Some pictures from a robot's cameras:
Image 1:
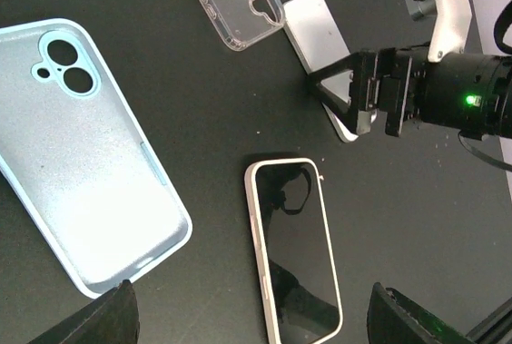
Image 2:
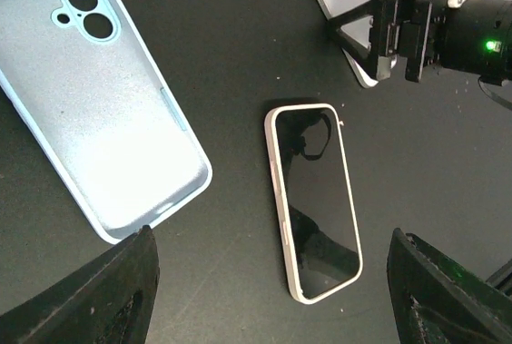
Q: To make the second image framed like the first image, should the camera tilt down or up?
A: up
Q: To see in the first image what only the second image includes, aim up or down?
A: down
